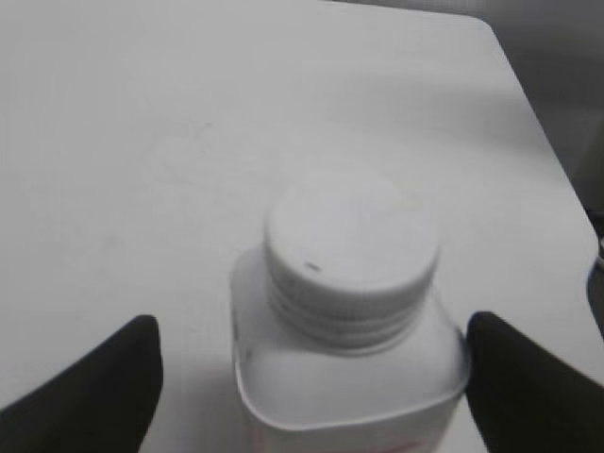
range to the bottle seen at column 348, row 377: 0.101 m.
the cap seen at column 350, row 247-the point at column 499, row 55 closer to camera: The cap seen at column 350, row 247.
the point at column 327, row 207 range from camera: 0.108 m.
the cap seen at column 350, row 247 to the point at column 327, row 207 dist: 0.013 m.
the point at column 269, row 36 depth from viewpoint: 0.476 m.
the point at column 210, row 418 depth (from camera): 0.192 m.
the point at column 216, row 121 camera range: 0.357 m.
